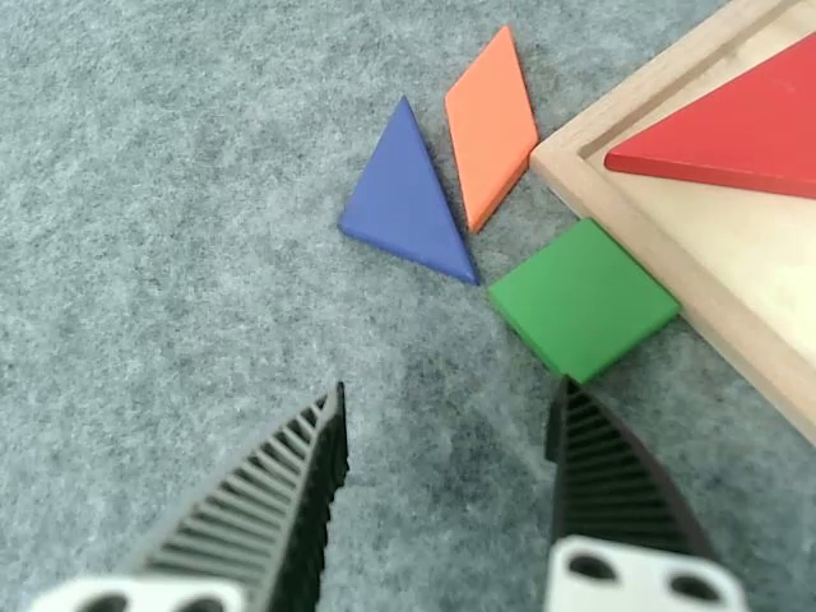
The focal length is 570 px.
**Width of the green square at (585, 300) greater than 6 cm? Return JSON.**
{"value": false}

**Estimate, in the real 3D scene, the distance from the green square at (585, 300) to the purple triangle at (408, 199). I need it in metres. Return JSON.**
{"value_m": 0.060}

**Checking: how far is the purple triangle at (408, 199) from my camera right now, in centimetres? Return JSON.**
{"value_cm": 17.3}

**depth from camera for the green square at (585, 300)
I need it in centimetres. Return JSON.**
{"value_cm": 15.3}

